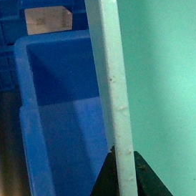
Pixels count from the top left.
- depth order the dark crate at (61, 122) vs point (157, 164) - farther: the dark crate at (61, 122)
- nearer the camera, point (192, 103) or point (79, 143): point (192, 103)
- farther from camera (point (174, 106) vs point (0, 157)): point (0, 157)
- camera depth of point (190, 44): 0.17 m
